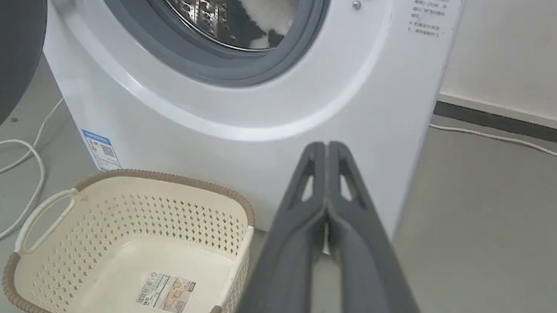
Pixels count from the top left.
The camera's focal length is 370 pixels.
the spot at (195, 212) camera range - 642 millimeters
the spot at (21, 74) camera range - 507 millimeters
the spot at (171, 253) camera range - 680 millimeters
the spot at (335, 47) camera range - 397 millimeters
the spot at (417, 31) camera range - 325 millimeters
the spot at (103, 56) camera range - 574 millimeters
